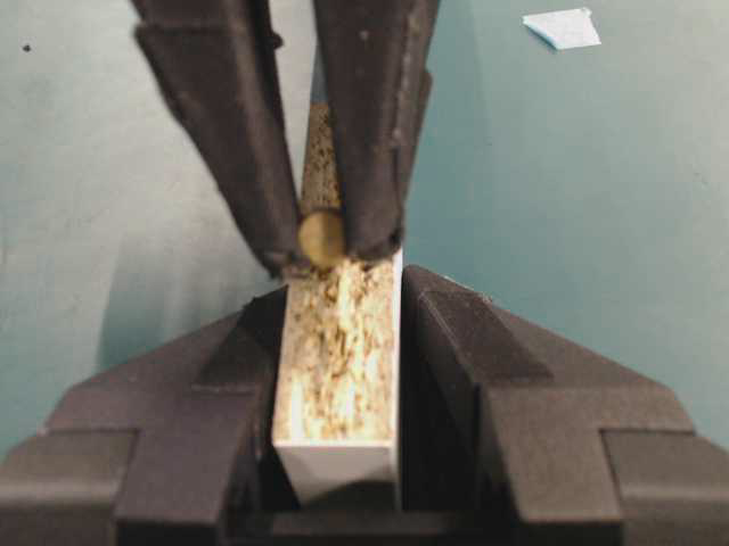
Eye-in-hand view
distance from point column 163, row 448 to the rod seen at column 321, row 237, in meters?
Close to 0.041 m.
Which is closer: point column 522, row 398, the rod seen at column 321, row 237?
Point column 522, row 398 sits closer.
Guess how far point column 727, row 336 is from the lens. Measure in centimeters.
Estimated at 16.6 cm.
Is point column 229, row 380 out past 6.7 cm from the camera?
Yep
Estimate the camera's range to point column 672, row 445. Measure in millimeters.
71 mm or so.
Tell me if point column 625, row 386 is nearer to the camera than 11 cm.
Yep
